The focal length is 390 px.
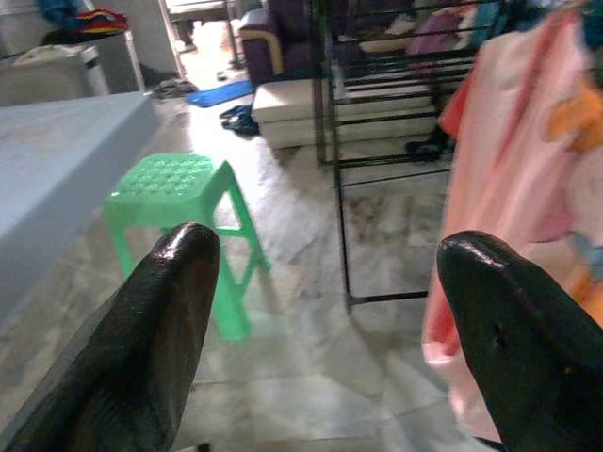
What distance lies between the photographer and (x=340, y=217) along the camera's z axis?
0.987 metres

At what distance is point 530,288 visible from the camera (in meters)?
0.069

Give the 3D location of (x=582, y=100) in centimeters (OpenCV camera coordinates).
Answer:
(24.2, -11.0, 33.5)

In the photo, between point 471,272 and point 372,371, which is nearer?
point 471,272

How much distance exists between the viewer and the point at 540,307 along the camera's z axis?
0.217 feet

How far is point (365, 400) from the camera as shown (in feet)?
2.830

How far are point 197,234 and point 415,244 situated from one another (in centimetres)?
121.9

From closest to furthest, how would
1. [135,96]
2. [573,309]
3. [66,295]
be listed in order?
[573,309]
[135,96]
[66,295]

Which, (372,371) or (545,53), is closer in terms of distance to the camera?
(545,53)

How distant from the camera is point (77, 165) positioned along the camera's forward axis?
1.062 ft

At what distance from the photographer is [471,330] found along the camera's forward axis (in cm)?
8.8

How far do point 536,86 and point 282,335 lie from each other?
2.686ft

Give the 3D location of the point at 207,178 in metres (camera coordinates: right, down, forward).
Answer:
(-0.233, -0.111, 0.906)

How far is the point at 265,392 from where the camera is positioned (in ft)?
2.951

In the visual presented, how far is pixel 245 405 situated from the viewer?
0.881 m

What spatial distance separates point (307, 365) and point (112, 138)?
739mm

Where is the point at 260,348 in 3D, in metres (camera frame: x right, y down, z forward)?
(-0.119, 0.320, 0.993)

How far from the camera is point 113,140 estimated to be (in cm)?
37.6

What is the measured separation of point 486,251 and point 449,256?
0.014 meters

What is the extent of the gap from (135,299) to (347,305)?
3.386 ft

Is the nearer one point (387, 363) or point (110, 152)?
point (110, 152)

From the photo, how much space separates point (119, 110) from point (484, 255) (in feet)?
1.452

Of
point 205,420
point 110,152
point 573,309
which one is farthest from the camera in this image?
point 205,420
